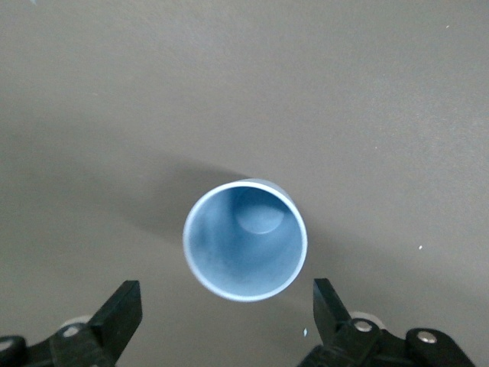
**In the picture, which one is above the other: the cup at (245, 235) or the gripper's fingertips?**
the cup at (245, 235)

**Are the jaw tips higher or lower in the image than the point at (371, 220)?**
lower

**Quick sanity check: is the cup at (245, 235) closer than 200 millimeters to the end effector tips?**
yes

